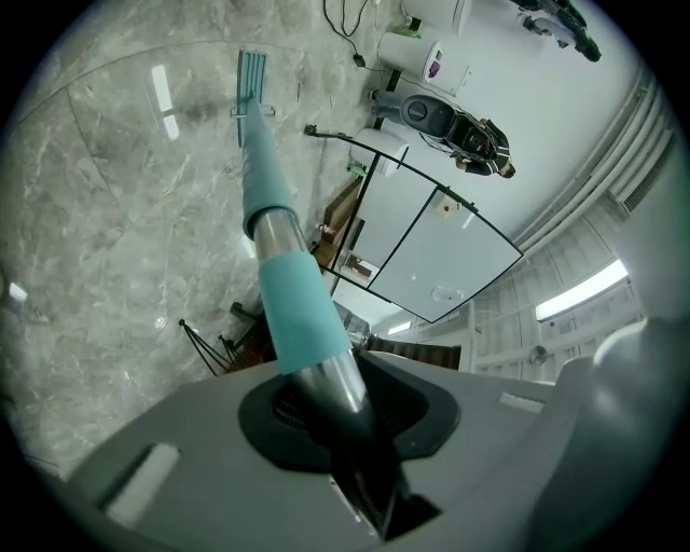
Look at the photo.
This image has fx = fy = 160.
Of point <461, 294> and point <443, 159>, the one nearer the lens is point <461, 294>.
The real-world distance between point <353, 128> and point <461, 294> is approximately 1.86 m.
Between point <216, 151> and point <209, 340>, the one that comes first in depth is point <216, 151>.
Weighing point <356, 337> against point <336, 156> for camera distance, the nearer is point <336, 156>.
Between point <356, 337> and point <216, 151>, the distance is 2.90 m.
